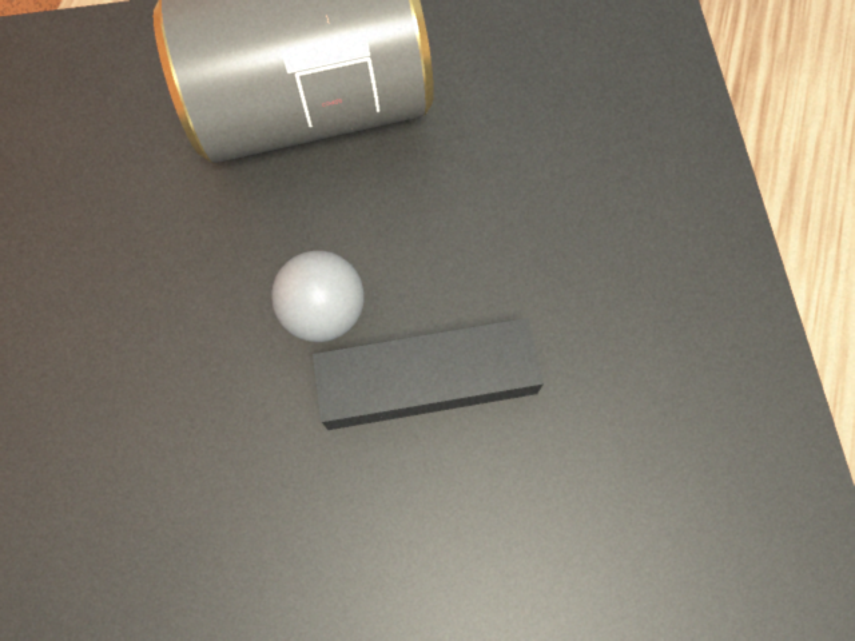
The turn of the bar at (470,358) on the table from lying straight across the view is 10°.
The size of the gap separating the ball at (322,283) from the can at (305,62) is 54 mm.
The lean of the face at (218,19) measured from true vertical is 86°.
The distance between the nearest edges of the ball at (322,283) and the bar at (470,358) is 6 mm.
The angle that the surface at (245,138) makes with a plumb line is 3°.
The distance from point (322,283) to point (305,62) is 92 mm.
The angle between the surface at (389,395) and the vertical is 90°.
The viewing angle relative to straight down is 18°.
